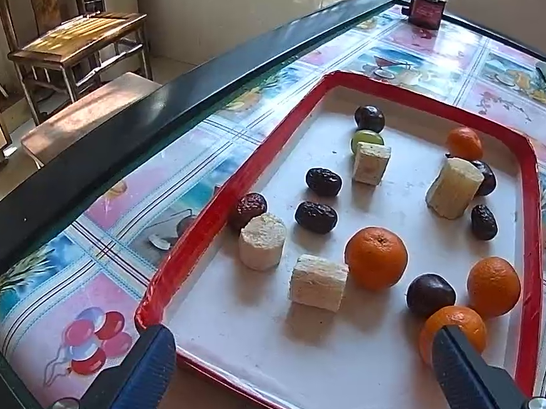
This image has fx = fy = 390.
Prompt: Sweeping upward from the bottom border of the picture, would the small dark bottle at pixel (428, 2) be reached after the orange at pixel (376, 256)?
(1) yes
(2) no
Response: 1

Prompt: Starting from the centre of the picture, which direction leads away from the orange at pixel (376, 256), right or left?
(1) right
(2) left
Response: 2

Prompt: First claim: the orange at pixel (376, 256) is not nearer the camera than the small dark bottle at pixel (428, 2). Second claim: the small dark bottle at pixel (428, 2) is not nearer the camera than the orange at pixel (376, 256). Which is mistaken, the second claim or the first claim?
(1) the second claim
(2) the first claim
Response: 2

